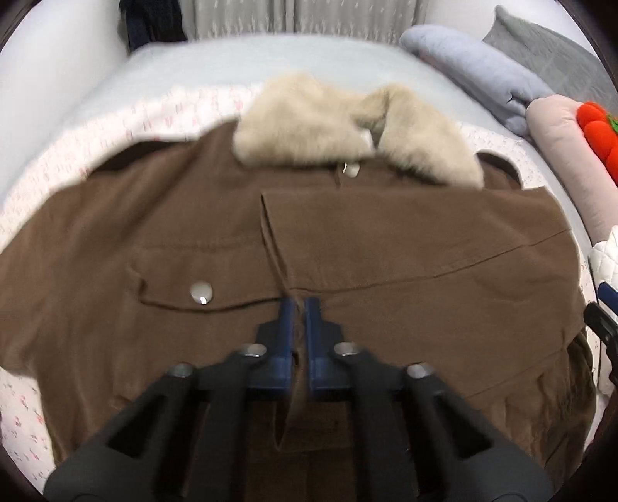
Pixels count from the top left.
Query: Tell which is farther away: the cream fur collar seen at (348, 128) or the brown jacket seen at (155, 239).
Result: the cream fur collar
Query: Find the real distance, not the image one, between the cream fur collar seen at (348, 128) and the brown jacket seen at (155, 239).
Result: 18.2 centimetres
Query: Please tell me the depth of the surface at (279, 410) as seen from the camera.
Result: 9.5 centimetres
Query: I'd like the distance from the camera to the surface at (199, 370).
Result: 7.1 centimetres
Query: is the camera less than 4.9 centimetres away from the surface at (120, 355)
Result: no
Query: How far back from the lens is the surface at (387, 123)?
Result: 19.3 centimetres
